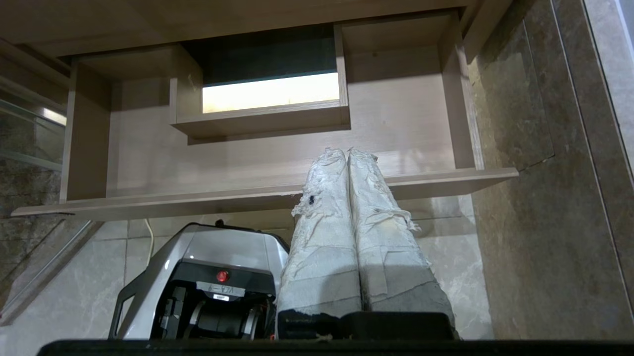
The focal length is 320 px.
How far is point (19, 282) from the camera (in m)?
1.07
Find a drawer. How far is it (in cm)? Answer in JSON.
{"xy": [146, 171], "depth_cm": 85.8}
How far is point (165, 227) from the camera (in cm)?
109.1
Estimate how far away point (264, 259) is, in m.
0.80
